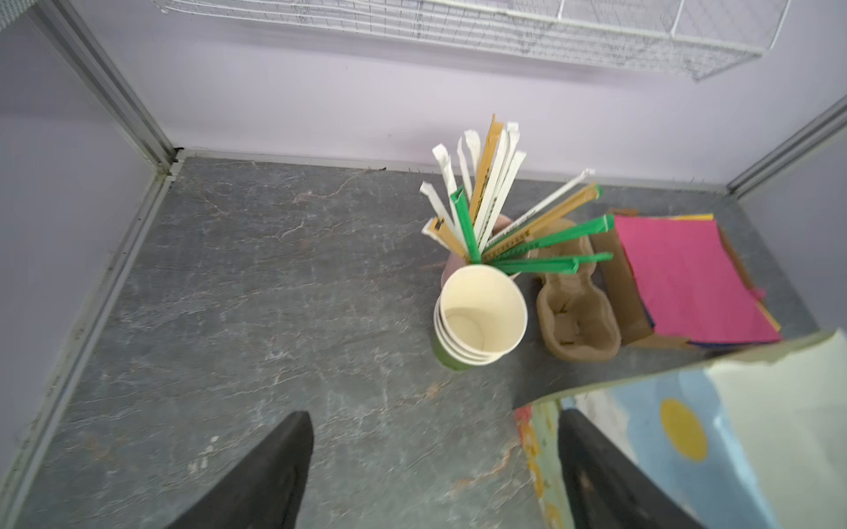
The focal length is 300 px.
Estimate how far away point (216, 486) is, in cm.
6.5
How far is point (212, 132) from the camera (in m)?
0.517
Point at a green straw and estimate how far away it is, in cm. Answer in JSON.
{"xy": [601, 225], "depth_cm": 29.3}
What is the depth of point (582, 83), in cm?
48.1
